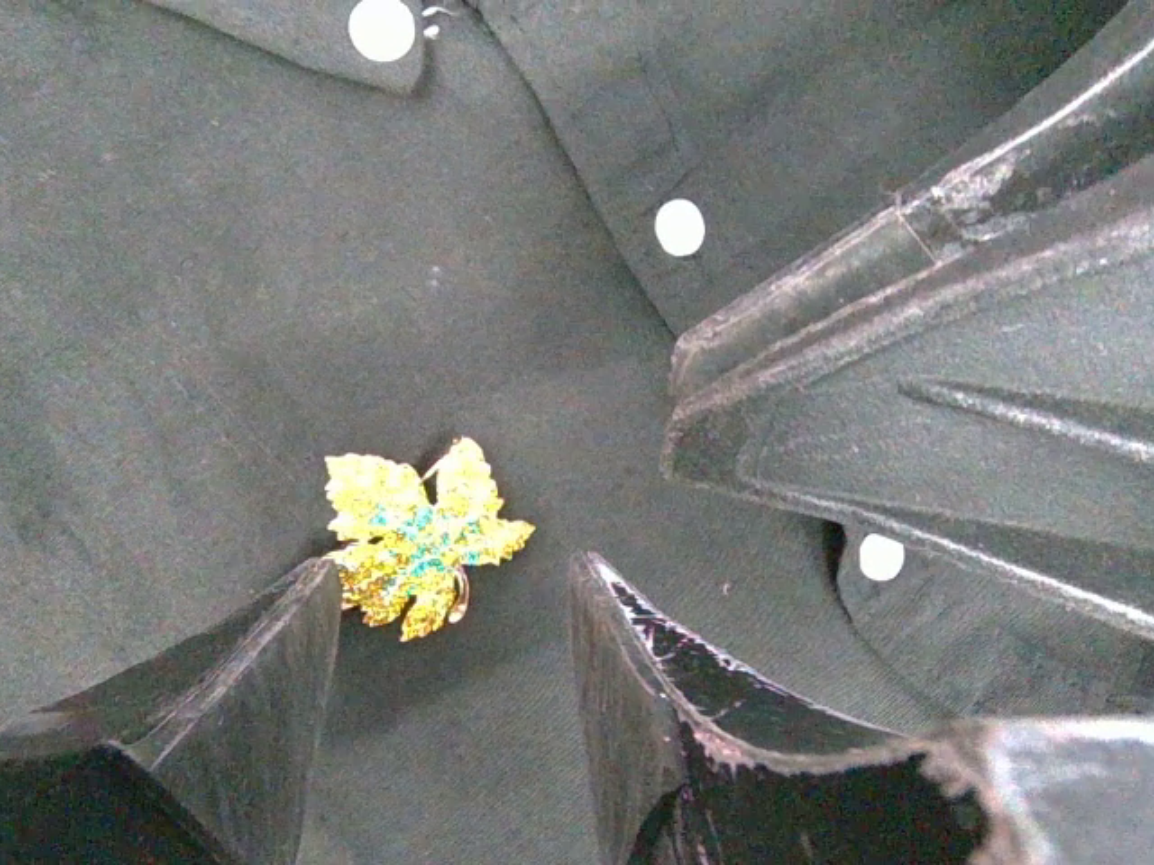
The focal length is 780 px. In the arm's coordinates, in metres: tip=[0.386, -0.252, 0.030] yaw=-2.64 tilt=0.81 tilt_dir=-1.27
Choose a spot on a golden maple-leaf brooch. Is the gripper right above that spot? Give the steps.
Golden maple-leaf brooch: at (417, 539)
Spot straight below the gripper: (451, 567)
Offset right in the image ≈ -0.006 m
Offset up in the image ≈ 0.006 m
Image right, in the arm's axes = (cos(yaw), sin(yaw)) = (cos(-2.64), sin(-2.64)) = (-0.877, -0.481)
Image up, in the arm's axes = (-sin(yaw), cos(yaw)) = (0.481, -0.877)
Move = offset right · image right + offset up · image up = -0.006 · (-0.877, -0.481) + 0.006 · (0.481, -0.877) = (0.008, -0.002) m
Target = tip + move = (0.386, -0.252) + (0.008, -0.002) = (0.394, -0.254) m
Distance to move = √(0.008² + (-0.002)²) = 0.008 m
Lined up (within 0.02 m)? 0.008 < 0.02, so yes
